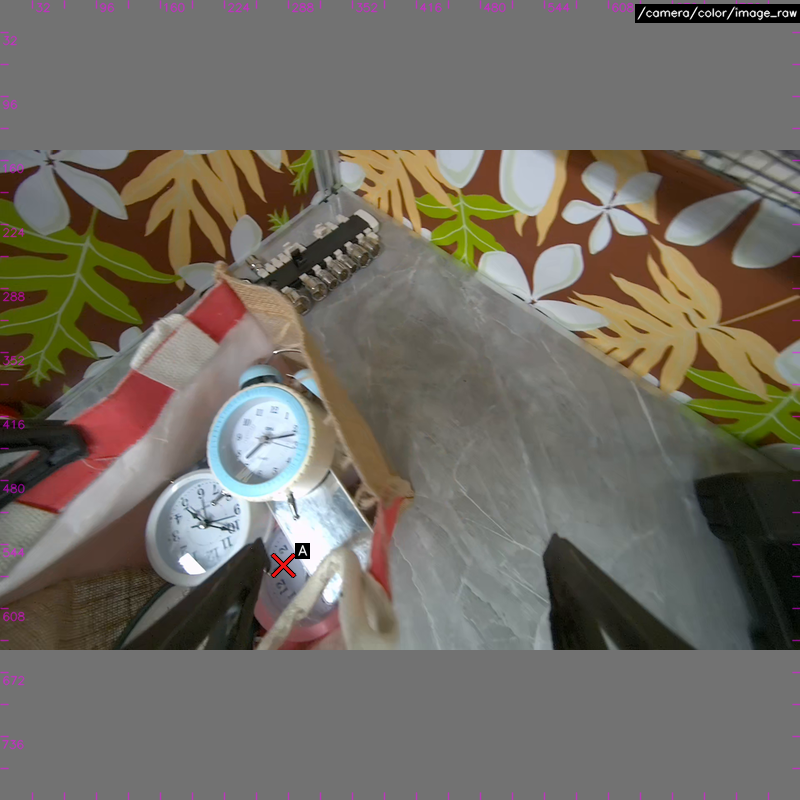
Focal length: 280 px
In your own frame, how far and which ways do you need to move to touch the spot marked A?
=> Left: 10.6 centimetres / down: 15.1 centimetres / forward: 10.1 centimetres
